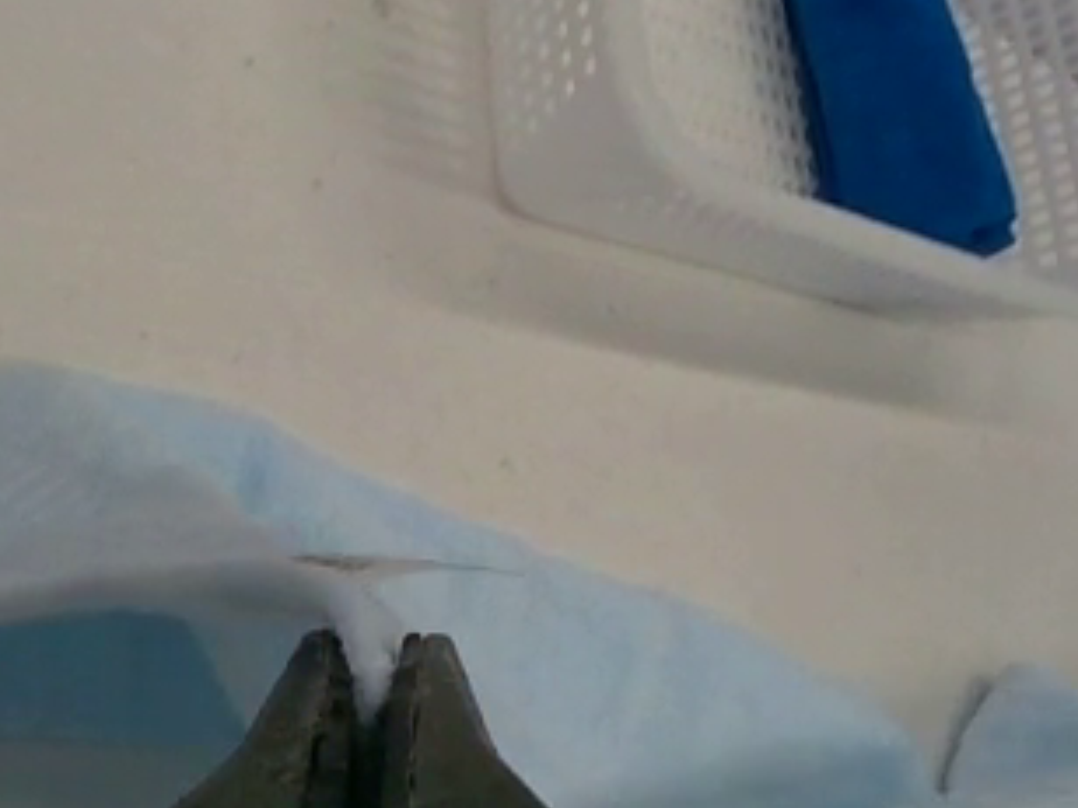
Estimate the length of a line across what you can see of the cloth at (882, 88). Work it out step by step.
Physical size ≈ 7.1 cm
Opposite edges: (807, 112), (967, 62)
Apparent size = sqrt((967 - 807)^2 + (112 - 62)^2) = 168 px
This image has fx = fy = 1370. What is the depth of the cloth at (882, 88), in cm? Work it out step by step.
Depth = focal length * physical size / apparent size = 1370 * 7.1 / 168 = 57.9 cm
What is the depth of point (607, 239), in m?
0.53
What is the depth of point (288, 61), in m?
0.46
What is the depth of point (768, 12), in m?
0.64
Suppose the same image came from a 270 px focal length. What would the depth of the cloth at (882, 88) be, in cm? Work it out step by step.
Depth = focal length * physical size / apparent size = 270 * 7.1 / 168 = 11.4 cm
